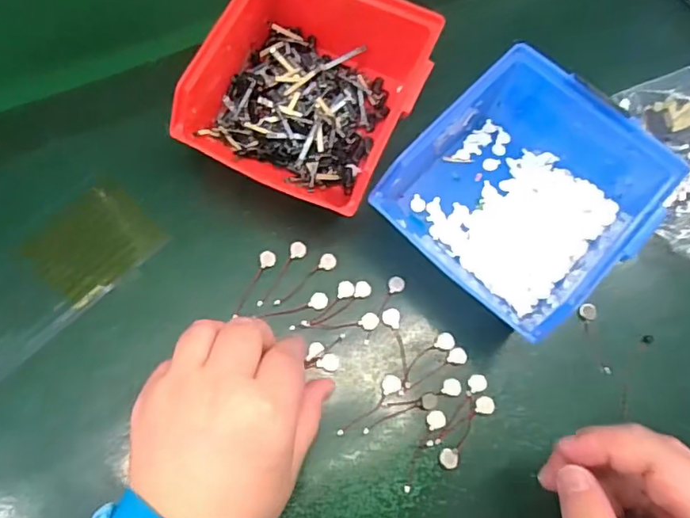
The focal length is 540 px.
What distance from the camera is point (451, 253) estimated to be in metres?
0.34

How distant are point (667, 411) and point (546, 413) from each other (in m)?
0.07

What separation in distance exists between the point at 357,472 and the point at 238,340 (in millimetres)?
103

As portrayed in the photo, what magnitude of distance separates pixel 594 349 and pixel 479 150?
145mm

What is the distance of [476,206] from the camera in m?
0.36

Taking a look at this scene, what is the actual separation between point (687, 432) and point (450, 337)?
144 millimetres

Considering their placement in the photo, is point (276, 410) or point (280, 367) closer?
point (276, 410)

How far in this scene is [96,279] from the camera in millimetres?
315

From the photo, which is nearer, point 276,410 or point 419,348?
point 276,410

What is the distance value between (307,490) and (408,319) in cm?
11.1

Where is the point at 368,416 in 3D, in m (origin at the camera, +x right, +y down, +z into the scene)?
(0.013, 0.088, 0.305)

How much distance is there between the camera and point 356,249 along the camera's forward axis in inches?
13.26

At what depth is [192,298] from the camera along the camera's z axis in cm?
31.5

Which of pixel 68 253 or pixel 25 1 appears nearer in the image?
pixel 68 253

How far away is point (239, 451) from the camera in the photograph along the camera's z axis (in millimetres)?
227

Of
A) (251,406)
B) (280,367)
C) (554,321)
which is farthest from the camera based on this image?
(554,321)

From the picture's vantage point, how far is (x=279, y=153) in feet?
1.11

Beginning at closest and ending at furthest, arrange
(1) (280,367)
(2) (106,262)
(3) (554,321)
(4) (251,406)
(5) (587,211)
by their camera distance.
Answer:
(4) (251,406), (1) (280,367), (3) (554,321), (2) (106,262), (5) (587,211)

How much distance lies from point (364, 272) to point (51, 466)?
20.7cm

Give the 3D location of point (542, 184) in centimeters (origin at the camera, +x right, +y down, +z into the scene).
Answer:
(12.9, -4.9, 36.3)

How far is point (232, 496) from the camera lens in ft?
0.74

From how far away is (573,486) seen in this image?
0.23m

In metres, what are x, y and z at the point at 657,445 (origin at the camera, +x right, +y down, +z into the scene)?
(0.122, 0.073, 0.222)
